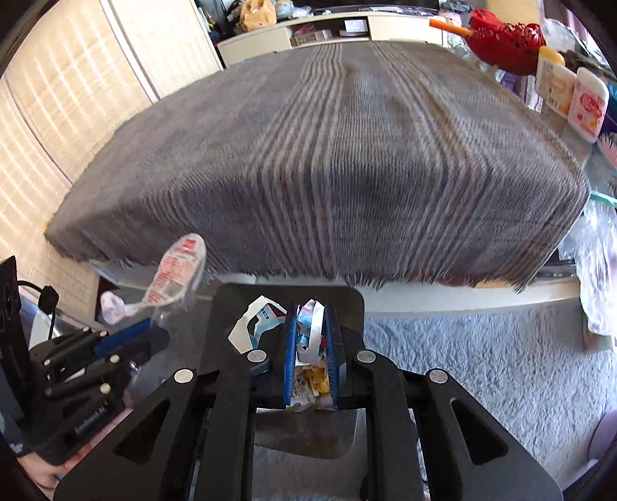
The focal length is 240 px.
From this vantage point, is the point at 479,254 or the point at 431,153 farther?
the point at 479,254

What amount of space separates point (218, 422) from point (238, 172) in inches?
5.98

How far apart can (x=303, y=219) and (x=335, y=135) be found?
6.8cm

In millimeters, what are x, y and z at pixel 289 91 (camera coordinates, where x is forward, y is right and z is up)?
(230, -22, 189)

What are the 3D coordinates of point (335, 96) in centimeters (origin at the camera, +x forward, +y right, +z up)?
(19.8, 2.8, 15.7)

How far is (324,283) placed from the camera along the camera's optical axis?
0.911 ft

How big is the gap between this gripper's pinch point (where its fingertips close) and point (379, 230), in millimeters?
94

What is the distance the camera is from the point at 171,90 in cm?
69.1

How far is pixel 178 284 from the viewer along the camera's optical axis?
0.149m

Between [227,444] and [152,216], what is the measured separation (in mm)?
225

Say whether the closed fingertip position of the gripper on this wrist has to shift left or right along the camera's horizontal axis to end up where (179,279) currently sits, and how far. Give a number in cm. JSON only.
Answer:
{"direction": "left", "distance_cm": 9.2}

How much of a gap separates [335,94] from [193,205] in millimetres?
175

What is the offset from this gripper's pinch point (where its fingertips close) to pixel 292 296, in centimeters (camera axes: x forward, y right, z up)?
(14.3, -1.9, -1.3)

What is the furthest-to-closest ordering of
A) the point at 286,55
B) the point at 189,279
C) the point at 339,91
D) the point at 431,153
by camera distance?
1. the point at 286,55
2. the point at 339,91
3. the point at 189,279
4. the point at 431,153

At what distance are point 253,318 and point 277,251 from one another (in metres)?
0.105

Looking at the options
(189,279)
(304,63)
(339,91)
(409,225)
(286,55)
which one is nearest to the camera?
(189,279)

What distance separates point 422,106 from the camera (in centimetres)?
16.1

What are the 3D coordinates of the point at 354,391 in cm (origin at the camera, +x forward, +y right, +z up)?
(6.4, 1.4, -4.3)

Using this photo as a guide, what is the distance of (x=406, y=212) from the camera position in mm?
158

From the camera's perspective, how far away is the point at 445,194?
136 millimetres

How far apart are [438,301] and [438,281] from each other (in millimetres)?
189

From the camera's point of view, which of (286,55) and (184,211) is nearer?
(184,211)

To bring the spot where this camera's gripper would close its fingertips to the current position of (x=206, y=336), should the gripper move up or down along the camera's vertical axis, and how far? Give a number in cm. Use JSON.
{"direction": "down", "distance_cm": 6.9}

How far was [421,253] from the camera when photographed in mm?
198

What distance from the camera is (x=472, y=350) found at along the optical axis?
0.368m

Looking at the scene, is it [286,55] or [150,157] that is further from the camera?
[286,55]

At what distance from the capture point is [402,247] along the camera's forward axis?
0.646 ft
